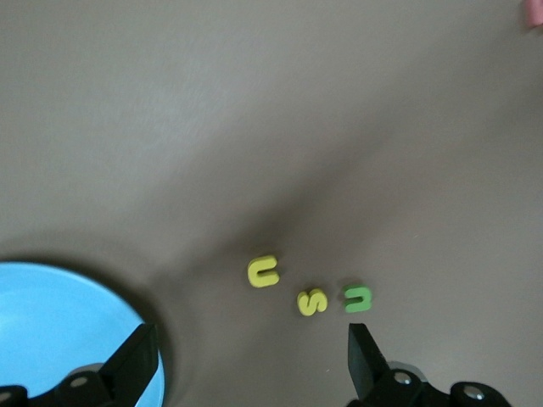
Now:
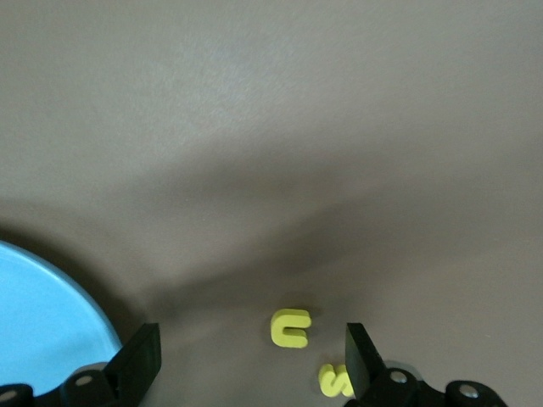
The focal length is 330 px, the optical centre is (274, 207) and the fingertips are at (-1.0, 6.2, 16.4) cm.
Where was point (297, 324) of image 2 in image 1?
[266, 266]
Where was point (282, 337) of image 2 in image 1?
[258, 280]
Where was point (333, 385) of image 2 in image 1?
[309, 305]
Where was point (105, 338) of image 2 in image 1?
[130, 319]
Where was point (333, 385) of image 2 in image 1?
[308, 305]
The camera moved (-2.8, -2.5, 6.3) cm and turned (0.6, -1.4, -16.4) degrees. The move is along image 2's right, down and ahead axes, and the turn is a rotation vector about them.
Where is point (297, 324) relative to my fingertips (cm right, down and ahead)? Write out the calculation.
In image 1: (266, 266)
Lens distortion: small
With the camera's turn undone = (266, 266) rotated by (-0.6, 1.4, 16.4) degrees = (257, 266)
Shift in y = 266 - 324 = -58 px
Pixels from centre = 266 - 207 = 59 px
Depth = (focal length · move down - pixels from centre · move ahead) / shift = (330 · (-2.5) - 59 · 6.3) / (-58) = (-825 - 371.7) / (-58) = -1196.7 / (-58) = 20.6 cm
Right of the camera = (x - centre x) · depth / focal length = (297 - 274) · 20.6 / 330 = 1.4 cm
Down from the camera = (y - centre y) · depth / focal length = (324 - 207) · 20.6 / 330 = 7.3 cm
Offset = (right, down, depth) - fingertips = (1.4, 7.3, 20.6) - (-1.0, 6.2, 16.4) = (2.4, 1.1, 4.2) cm
Would closing now pinch that exact spot? no
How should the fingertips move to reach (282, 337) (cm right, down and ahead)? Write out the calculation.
In image 1: (258, 280)
Lens distortion: small
With the camera's turn undone = (258, 280) rotated by (-0.6, 1.4, 16.4) degrees = (245, 277)
Shift in y = 277 - 337 = -60 px
Pixels from centre = 277 - 207 = 70 px
Depth = (focal length · move down - pixels from centre · move ahead) / shift = (330 · (-2.5) - 70 · 6.3) / (-60) = (-825 - 441) / (-60) = -1266 / (-60) = 21.1 cm
Right of the camera ≈ 0.6 cm
Down from the camera ≈ 8.5 cm
Offset = (right, down, depth) - fingertips = (0.6, 8.5, 21.1) - (-1.0, 6.2, 16.4) = (1.6, 2.3, 4.7) cm
Would closing now pinch that exact spot? no
